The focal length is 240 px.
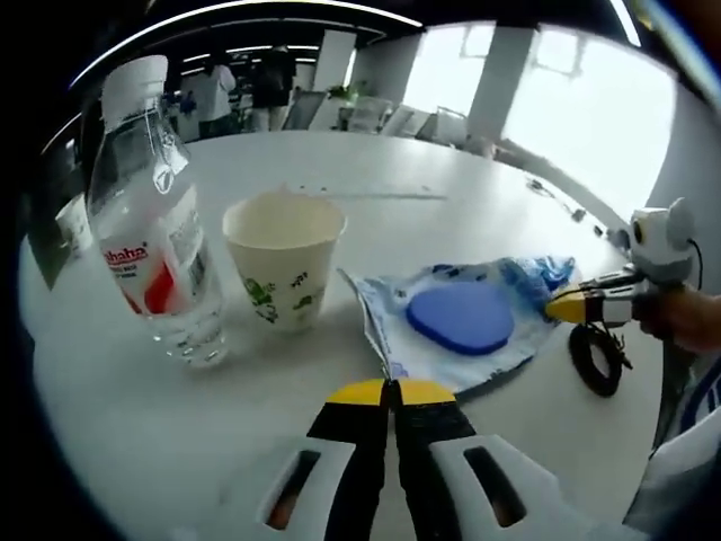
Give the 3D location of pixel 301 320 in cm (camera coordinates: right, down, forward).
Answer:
(-5.4, 2.8, 14.9)

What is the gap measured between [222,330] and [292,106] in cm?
163.8

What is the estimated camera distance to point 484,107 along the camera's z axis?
7.136 feet

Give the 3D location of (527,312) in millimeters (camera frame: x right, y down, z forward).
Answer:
(149, 36, 212)

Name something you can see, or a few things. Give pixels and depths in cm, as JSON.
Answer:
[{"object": "blue pouch", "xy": [456, 321], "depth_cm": 18.3}]

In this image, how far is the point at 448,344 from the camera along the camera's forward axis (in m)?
0.168

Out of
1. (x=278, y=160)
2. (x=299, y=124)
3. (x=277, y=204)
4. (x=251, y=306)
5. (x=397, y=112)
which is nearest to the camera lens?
(x=277, y=204)

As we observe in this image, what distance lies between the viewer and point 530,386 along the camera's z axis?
6.39 inches

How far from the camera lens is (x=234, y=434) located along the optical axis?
0.098 meters

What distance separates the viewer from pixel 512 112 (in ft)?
6.246

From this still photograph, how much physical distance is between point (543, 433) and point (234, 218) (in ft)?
0.882

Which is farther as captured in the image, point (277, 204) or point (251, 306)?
point (251, 306)

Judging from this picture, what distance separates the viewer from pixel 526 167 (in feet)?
6.483

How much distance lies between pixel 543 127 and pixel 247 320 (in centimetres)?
279.3

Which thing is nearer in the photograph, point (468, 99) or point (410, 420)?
point (410, 420)

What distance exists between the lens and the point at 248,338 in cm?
14.8

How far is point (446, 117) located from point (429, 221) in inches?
82.04

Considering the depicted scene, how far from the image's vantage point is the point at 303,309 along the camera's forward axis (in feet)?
0.465
